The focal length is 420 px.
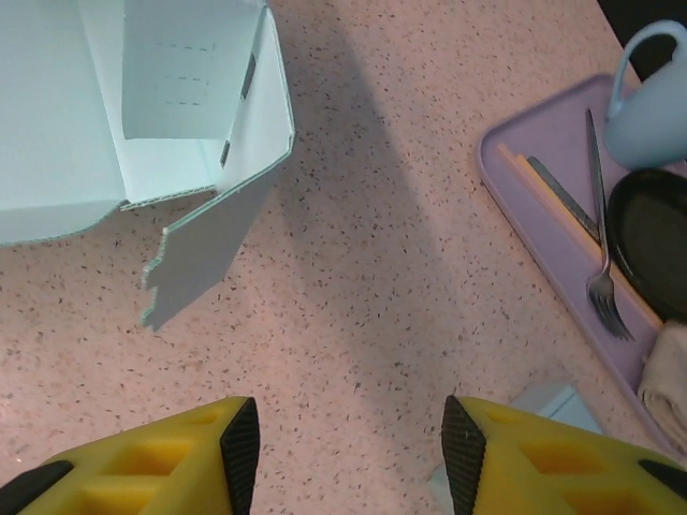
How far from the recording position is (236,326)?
26.0 centimetres

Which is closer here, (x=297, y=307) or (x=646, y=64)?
(x=297, y=307)

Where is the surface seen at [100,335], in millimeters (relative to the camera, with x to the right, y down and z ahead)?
(-139, 42, 237)

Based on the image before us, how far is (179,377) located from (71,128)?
0.466ft

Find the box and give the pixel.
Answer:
(130, 107)

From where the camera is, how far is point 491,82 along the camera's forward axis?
381 mm

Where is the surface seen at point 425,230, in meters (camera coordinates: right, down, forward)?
(0.061, -0.024, 0.318)

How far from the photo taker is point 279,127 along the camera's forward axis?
0.12 meters

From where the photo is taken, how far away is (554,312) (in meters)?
0.33

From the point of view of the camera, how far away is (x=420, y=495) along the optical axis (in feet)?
0.86

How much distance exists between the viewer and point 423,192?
326mm

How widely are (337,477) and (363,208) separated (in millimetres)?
179

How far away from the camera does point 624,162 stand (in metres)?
0.39

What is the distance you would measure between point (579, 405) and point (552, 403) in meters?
0.02

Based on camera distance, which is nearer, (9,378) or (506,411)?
(506,411)

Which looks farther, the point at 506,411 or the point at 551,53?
the point at 551,53

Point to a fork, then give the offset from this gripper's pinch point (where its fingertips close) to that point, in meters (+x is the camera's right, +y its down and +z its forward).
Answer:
(602, 288), offset (0.210, -0.013, 0.248)

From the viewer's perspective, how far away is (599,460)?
0.06 metres

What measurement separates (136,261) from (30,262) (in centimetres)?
5.6
